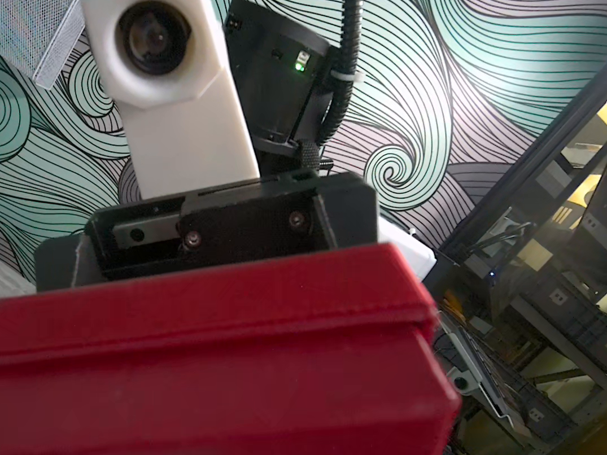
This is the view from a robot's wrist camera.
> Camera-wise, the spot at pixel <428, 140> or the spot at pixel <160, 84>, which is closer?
spot at pixel <160, 84>
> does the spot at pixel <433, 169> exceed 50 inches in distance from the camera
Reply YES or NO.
NO
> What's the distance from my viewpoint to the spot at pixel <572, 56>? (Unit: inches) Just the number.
30.4
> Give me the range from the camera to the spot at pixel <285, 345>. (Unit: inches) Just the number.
2.4
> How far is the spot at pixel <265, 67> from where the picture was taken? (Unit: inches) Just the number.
8.1
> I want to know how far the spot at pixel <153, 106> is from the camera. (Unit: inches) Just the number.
4.4
